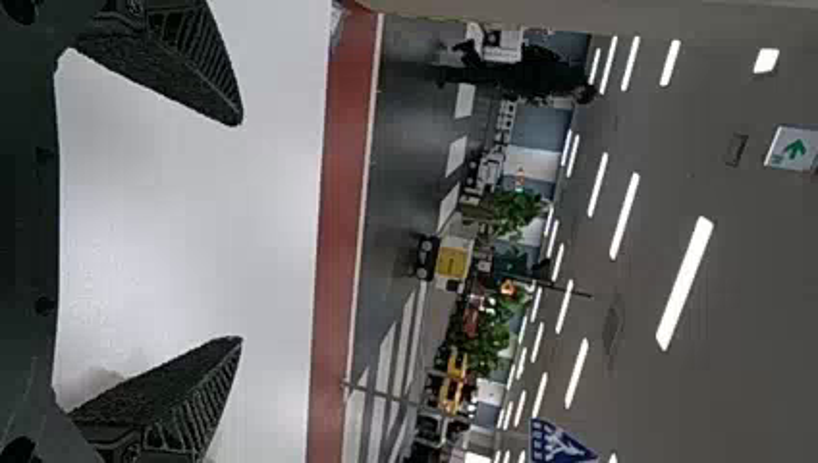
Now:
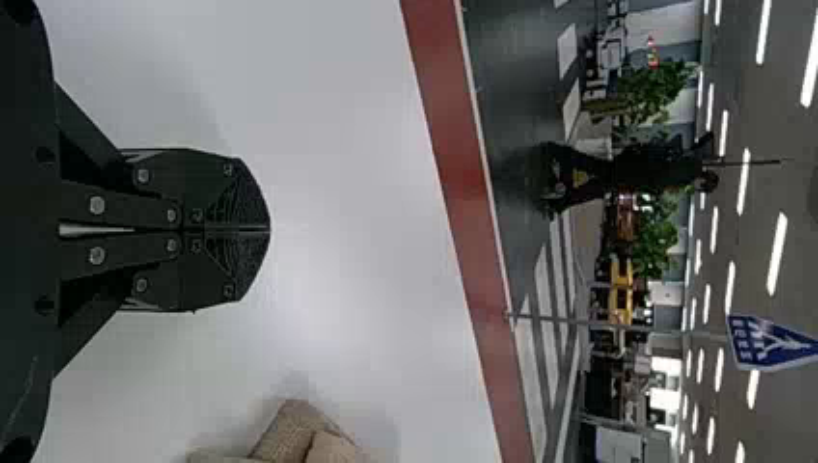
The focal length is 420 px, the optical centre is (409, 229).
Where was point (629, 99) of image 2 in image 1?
[495, 213]
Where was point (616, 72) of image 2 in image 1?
[490, 187]
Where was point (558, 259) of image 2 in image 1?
[405, 340]
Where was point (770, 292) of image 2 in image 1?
[567, 406]
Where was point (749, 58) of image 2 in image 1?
[584, 210]
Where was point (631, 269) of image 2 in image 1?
[466, 363]
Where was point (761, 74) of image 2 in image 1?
[590, 225]
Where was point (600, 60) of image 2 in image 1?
[480, 174]
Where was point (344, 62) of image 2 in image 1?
[269, 110]
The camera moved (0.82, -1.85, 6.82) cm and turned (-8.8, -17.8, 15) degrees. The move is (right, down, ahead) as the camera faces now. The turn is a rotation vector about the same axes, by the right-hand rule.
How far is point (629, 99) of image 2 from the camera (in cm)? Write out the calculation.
In image 1: (495, 213)
Lens distortion: small
Without the rotation = (495, 213) rotated by (8.8, 17.8, -15) degrees = (630, 98)
Disparity in x = 630 - 629 = 1 px, too small to triangulate
Depth by eye ≈ 761.2 cm
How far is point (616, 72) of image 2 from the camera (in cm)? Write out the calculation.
In image 1: (490, 187)
Lens distortion: small
Without the rotation = (490, 187) rotated by (8.8, 17.8, -15) degrees = (617, 70)
Disparity in y = 70 - 72 = -2 px, too small to triangulate
Depth by eye ≈ 803.5 cm
